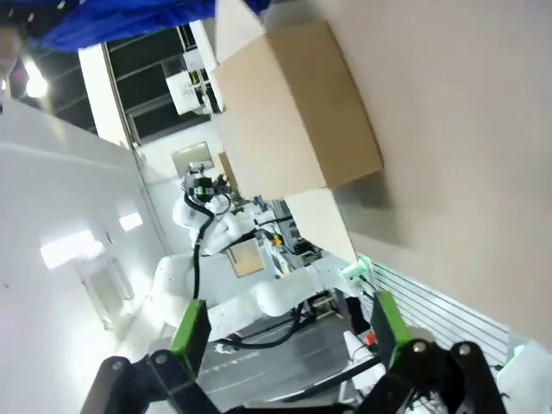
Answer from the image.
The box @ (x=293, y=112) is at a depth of 0.418 m.
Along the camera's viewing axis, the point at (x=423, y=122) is 0.325 m out.
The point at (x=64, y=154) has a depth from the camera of 3.021 m.
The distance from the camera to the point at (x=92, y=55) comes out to 4.894 m.
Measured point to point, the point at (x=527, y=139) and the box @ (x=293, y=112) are 0.302 m apart.
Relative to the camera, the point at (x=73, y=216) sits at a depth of 2.914 m.
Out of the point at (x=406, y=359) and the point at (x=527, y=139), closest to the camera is the point at (x=406, y=359).
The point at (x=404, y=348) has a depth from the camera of 0.098 m.
